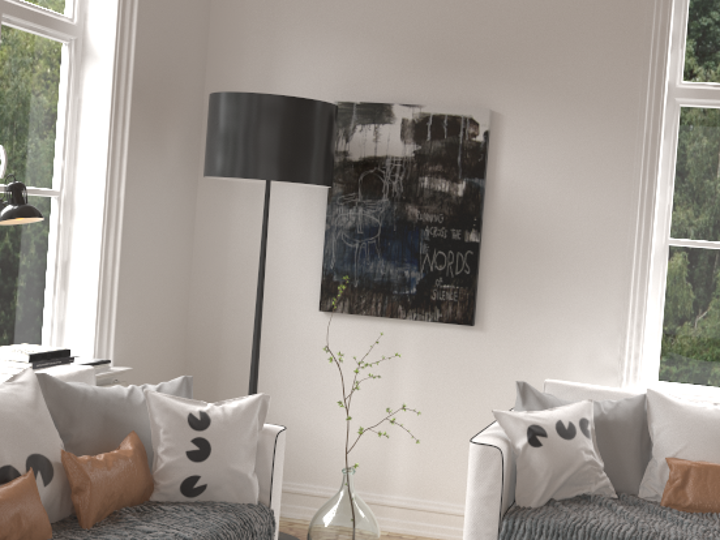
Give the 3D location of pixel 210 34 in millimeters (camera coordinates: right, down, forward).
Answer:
(-657, -1044, 5191)

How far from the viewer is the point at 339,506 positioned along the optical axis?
14.2 ft

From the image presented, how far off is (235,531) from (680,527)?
1.38 metres

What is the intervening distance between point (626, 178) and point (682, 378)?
0.89m

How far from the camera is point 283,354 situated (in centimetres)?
511

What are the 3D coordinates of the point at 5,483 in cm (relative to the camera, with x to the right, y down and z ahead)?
(-89, 54, 303)

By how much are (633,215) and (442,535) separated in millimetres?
1561

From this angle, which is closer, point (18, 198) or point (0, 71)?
point (18, 198)

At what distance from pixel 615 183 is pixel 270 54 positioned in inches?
63.4

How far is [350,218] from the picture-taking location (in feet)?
16.3

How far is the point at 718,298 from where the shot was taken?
473cm

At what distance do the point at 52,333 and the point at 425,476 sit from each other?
64.1 inches

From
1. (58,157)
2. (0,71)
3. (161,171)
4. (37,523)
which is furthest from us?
(161,171)

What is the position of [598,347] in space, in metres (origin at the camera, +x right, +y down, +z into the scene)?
(0.98, 0.32, 4.69)

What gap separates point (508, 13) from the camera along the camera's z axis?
4.78 meters

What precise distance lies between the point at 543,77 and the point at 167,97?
1.56 meters

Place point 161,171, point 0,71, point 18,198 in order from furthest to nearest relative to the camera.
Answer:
point 161,171
point 0,71
point 18,198

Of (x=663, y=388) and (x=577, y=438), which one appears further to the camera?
(x=663, y=388)

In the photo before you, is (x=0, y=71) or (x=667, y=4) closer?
(x=0, y=71)

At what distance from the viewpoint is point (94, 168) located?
180 inches

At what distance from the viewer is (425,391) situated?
491 cm

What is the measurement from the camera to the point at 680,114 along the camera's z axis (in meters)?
4.77

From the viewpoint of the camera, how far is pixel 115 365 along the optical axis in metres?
4.68
